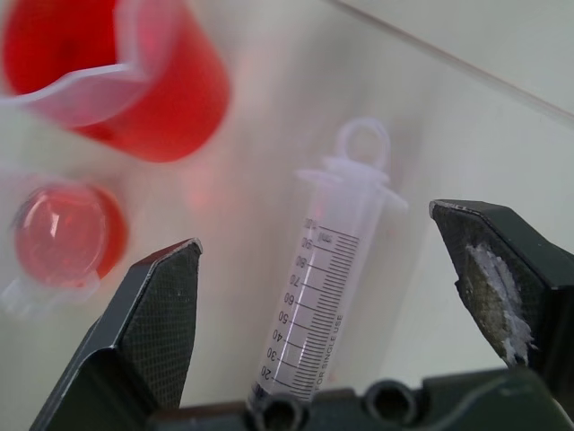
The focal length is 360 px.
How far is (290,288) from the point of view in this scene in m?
0.161

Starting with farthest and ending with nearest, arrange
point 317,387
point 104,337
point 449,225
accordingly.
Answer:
point 317,387 > point 449,225 > point 104,337

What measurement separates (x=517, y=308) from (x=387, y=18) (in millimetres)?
182

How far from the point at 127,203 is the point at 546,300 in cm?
18.5

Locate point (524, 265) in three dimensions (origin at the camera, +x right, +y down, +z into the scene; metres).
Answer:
(0.044, 0.009, 0.063)

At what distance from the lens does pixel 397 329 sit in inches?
6.12

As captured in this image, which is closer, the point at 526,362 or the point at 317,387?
the point at 526,362

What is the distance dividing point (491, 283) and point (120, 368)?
0.074 metres

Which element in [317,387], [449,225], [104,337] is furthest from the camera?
[317,387]

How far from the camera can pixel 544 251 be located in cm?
6.4

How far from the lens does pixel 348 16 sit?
197mm

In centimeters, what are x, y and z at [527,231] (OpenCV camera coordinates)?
(4.9, 0.3, 7.0)

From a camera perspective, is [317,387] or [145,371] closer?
[145,371]

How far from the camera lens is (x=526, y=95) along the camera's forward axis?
0.185 meters

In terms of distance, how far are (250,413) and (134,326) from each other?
26 mm

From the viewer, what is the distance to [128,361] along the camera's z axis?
6.2cm

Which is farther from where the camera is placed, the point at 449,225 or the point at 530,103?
the point at 530,103

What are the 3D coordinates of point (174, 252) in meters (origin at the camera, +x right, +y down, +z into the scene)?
(-0.027, 0.009, 0.087)

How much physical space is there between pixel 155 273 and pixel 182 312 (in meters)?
0.015

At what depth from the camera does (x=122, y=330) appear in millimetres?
62

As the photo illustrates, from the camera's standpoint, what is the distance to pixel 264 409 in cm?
5.8

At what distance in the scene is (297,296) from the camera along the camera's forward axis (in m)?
0.158

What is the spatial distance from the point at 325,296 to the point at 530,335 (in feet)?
0.320
